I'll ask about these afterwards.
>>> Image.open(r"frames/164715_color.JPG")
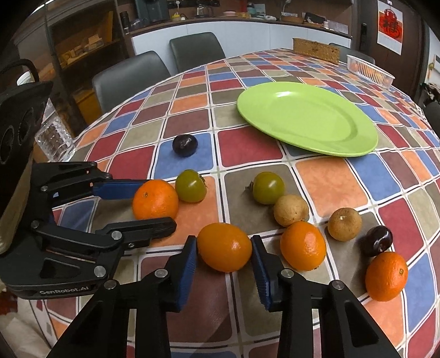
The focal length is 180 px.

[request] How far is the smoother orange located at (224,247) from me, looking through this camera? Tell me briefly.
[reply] Somewhere near 3.8 in.
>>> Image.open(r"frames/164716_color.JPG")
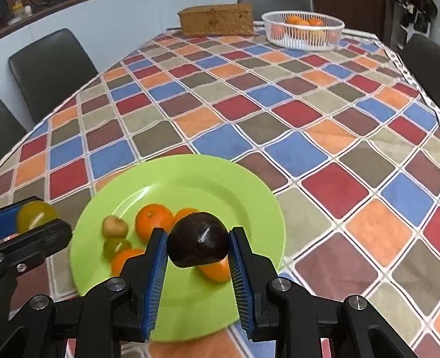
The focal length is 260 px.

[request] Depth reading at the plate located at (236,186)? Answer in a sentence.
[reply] The depth is 11.3 in.
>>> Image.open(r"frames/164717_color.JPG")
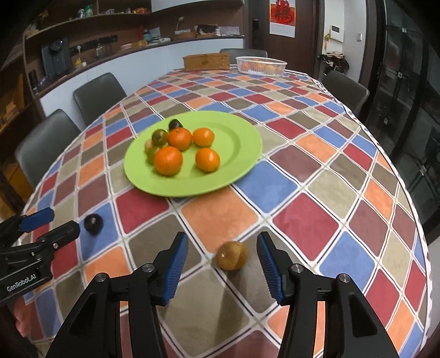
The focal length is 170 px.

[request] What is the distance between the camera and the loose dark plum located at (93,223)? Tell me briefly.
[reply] Estimated at 6.4 in.
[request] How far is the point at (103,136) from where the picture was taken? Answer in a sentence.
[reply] The depth is 13.4 in.
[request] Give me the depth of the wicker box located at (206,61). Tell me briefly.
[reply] Roughly 28.2 in from the viewpoint.
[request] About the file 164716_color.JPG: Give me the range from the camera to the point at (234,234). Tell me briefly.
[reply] Depth: 4.6 in.
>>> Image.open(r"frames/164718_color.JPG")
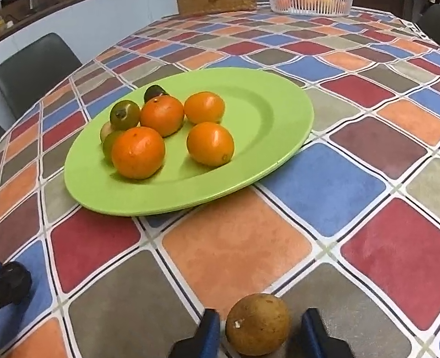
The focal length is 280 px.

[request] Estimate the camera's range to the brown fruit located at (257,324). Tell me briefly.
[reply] Looks like 3.8 in.
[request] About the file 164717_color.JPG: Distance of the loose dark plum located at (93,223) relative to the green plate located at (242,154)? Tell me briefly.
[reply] Roughly 8.6 in.
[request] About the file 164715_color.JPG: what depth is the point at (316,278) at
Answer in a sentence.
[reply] It's roughly 3.8 in from the lens.
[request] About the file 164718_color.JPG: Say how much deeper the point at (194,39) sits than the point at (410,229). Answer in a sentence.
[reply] It's 15.6 in deeper.
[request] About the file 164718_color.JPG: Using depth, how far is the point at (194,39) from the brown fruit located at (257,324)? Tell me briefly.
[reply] About 22.3 in.
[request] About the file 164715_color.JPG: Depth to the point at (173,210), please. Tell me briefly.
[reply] Roughly 5.1 in.
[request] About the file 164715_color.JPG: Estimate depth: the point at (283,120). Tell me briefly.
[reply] Roughly 8.7 in from the viewpoint.
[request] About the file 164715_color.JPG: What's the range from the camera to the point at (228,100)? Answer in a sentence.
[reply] I'd estimate 11.2 in.
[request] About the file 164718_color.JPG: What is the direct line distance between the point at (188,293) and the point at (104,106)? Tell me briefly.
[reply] Looks like 11.9 in.
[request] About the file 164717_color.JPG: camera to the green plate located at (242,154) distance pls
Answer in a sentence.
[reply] The green plate located at (242,154) sits about 9.2 in away.
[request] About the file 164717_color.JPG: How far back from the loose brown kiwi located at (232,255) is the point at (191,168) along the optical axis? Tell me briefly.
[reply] 3.9 in farther.
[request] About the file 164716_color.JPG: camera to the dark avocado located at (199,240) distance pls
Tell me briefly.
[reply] Close to 4.4 in.
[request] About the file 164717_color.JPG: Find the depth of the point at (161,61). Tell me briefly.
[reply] Roughly 53.8 in from the viewpoint.
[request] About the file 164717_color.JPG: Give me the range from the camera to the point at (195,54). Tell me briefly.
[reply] Around 29.7 in.
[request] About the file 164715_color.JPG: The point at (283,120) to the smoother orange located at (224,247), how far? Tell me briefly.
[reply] ~7.6 in
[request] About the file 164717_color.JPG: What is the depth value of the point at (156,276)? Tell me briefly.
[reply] Around 2.8 in.
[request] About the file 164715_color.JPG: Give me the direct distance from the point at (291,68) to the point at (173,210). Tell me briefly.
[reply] Looks like 21.7 in.
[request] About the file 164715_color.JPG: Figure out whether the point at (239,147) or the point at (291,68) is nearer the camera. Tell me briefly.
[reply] Should be the point at (239,147).
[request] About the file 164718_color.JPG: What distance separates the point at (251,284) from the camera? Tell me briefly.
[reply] Around 5.3 in.
